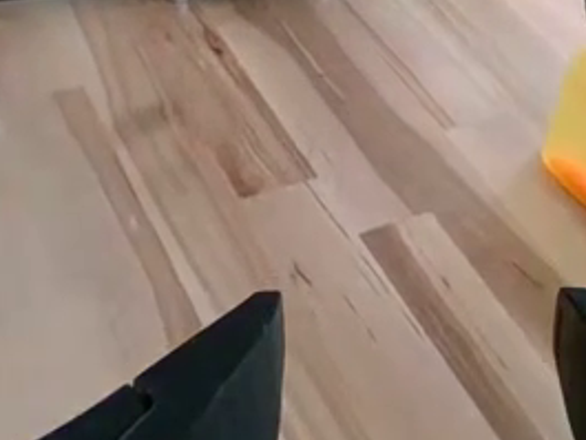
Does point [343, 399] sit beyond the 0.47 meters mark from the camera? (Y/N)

N.

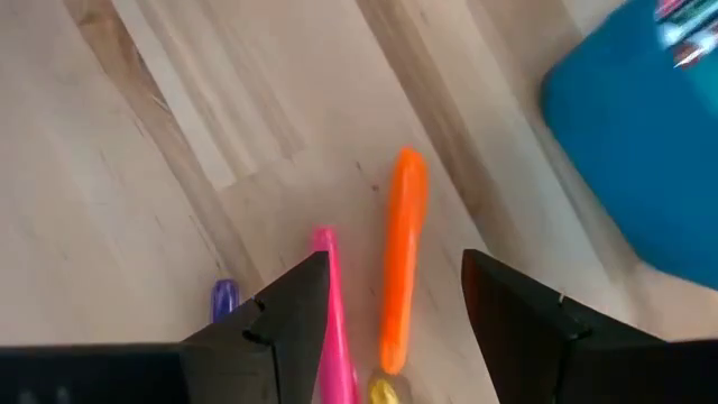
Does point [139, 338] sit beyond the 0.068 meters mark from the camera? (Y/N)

Y.

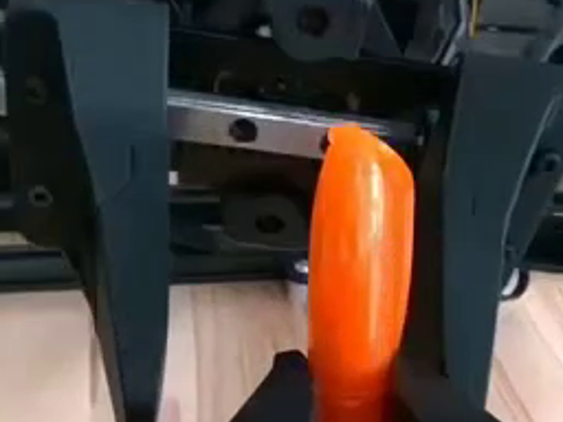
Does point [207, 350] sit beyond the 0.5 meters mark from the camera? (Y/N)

N.

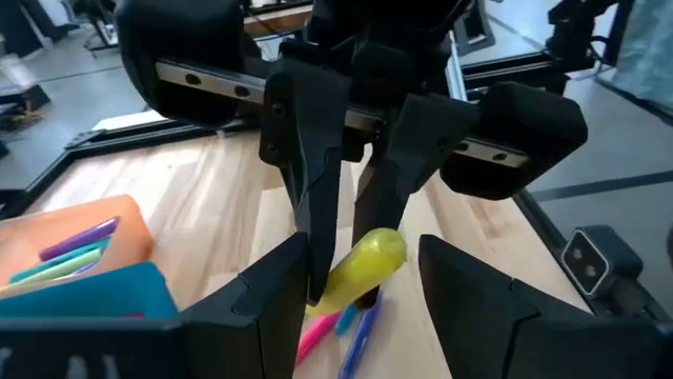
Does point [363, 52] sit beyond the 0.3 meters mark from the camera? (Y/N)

N.

